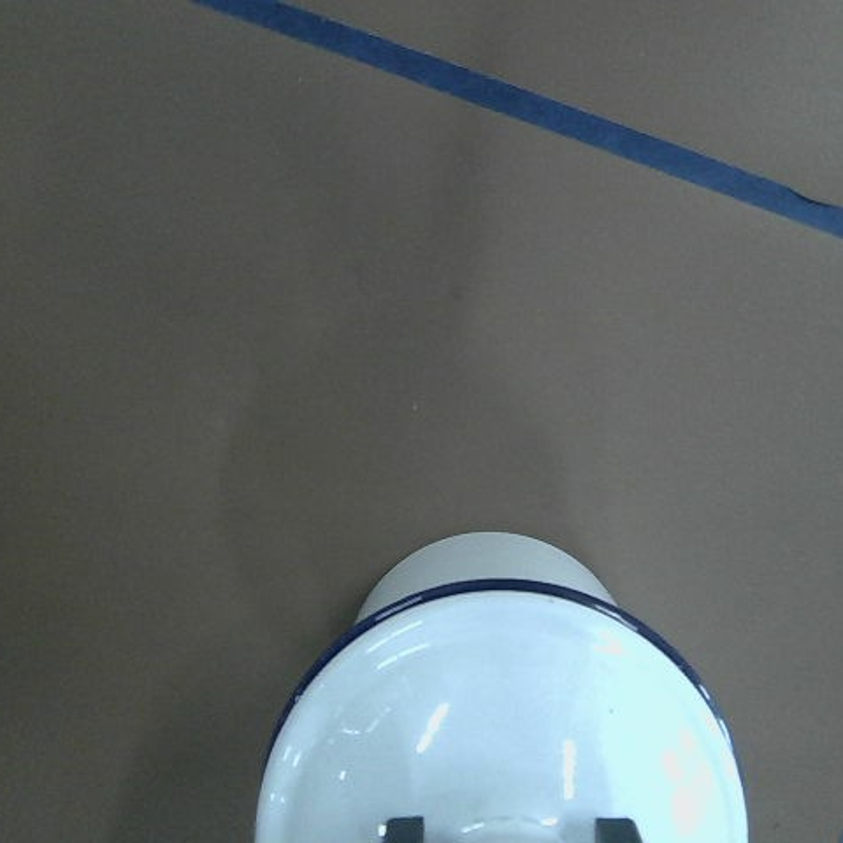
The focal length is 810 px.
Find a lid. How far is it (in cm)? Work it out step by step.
Position in the image: (506, 738)
Edges: (287, 715), (717, 715)
Size in the image = 717 - 287 = 430 px
Actual size ~ 9.6 cm
Depth = focal length * actual size / size in the image = 810 * 9.6 / 430 = 18.1 cm
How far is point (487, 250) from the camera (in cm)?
27.4
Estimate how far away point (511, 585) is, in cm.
18.5
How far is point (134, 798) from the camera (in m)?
0.284
